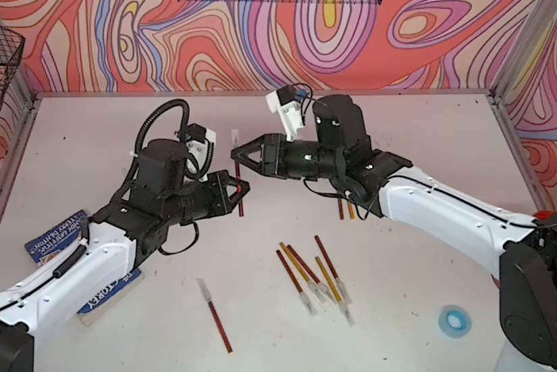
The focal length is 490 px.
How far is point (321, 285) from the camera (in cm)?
91.6
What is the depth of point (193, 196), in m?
0.72
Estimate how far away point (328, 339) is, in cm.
86.3
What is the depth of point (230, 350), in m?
0.84
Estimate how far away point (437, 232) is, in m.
0.58
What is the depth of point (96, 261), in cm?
54.3
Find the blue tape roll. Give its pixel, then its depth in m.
(452, 318), 0.870 m
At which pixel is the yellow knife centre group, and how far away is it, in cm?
(282, 245), 96.6 cm
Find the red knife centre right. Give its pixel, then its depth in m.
(343, 289), 0.906 m
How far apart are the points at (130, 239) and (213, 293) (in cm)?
36.4
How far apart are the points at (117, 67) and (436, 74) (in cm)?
79.1
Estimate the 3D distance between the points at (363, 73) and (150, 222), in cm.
78.4
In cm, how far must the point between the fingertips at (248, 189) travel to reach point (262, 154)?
8.4
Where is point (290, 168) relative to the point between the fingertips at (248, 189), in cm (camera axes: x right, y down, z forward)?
6.3, -3.9, -7.6
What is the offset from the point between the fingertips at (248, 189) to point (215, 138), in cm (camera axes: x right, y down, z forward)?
-5.4, -8.5, -4.0
